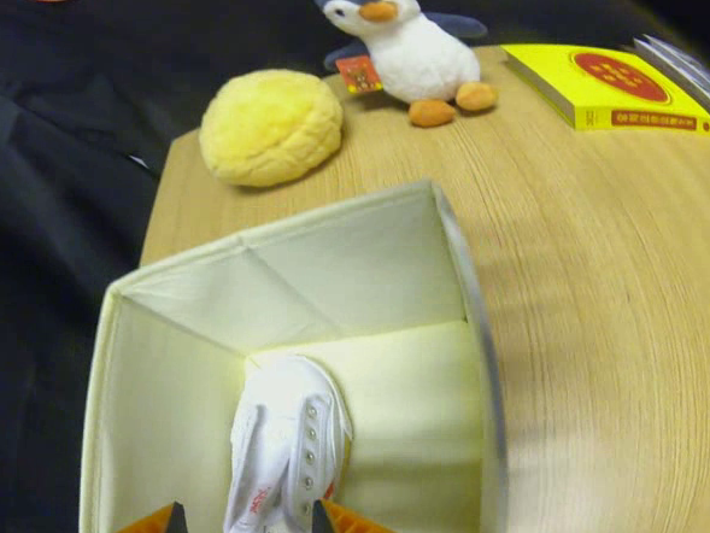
Q1. Depth of the point at [36, 426] from the viewer? Report lengths in cm.
A1. Roughly 52.4 cm.

Q2. How much distance separates the camera from the point at [256, 58]? Report lengths in cm.
A2. I'd say 63.6 cm.

Q3. How far is the point at [182, 204] from me, looking through this camera? Report lengths in cm.
A3. Approximately 53.4 cm.

